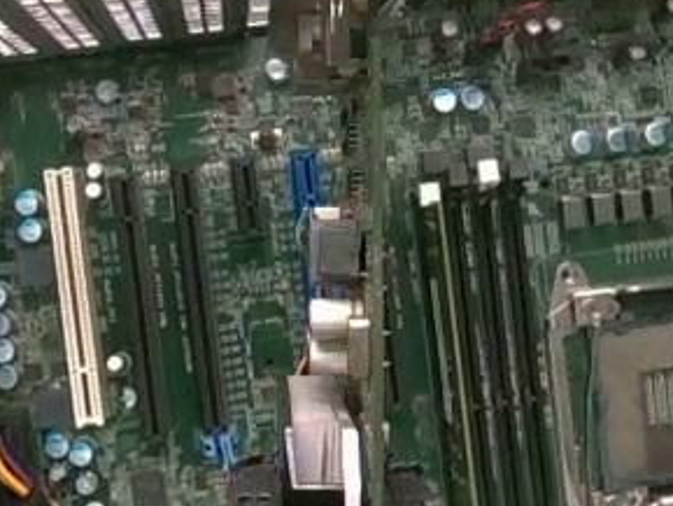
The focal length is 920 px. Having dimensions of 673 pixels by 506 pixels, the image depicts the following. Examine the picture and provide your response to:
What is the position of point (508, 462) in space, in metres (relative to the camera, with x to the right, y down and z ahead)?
(0.059, 0.072, 0.323)

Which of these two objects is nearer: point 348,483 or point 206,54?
point 348,483

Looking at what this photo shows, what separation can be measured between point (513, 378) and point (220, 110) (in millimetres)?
137

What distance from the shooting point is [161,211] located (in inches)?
12.21

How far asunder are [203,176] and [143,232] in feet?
0.092

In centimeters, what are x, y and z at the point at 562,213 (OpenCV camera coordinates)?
(7.7, -1.4, 32.1)

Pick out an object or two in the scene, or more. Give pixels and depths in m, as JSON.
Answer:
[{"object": "green motherboard", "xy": [227, 113], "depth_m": 0.311}, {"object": "square metal processor socket", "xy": [671, 395], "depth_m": 0.331}, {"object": "gpu", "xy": [327, 432], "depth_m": 0.146}]

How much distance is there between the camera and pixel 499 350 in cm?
32.1

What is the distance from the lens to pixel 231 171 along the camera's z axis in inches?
12.02

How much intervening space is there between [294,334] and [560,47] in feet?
0.445

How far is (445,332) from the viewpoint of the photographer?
0.319m

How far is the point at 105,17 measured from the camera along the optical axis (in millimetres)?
257

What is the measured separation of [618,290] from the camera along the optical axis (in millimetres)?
323

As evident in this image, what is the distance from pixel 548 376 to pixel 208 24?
0.167 metres

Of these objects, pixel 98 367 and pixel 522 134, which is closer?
pixel 98 367

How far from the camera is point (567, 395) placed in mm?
327

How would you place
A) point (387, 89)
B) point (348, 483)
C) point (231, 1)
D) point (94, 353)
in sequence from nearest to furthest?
point (348, 483), point (231, 1), point (94, 353), point (387, 89)

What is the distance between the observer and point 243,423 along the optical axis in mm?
316
